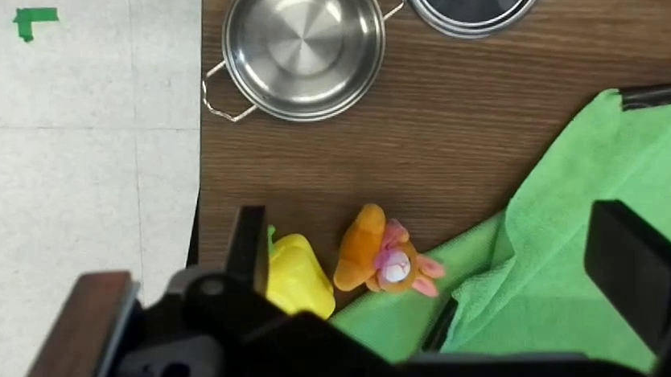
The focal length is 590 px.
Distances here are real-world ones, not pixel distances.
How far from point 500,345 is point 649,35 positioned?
0.245 metres

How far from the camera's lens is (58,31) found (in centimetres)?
108.7

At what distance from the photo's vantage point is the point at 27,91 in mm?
1115

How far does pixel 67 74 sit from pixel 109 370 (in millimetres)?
1149

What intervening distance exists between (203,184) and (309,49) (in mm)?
120

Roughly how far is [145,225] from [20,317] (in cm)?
33.0

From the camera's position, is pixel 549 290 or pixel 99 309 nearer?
pixel 99 309

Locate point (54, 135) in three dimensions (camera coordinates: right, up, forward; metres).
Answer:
(-0.547, 0.104, 1.141)

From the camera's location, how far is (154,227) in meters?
1.207

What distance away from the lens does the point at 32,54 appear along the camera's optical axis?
109.6cm

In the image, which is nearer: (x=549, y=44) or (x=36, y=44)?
(x=549, y=44)

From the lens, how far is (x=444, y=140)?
0.415 m

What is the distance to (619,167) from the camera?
412 millimetres

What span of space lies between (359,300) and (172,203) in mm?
835

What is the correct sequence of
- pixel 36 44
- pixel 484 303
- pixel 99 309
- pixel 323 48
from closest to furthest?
pixel 99 309, pixel 323 48, pixel 484 303, pixel 36 44

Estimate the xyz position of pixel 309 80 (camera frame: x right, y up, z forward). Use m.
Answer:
(-0.018, 0.073, 0.394)

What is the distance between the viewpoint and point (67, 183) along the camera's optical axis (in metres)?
1.168

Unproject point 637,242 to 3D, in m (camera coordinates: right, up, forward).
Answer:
(0.068, -0.012, 0.133)

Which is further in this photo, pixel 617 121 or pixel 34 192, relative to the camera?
pixel 34 192

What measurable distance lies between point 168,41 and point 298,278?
32.65 inches

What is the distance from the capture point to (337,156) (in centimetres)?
41.5

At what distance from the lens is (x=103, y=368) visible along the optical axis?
3.58 inches

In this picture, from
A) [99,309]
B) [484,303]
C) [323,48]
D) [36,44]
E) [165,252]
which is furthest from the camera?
[165,252]
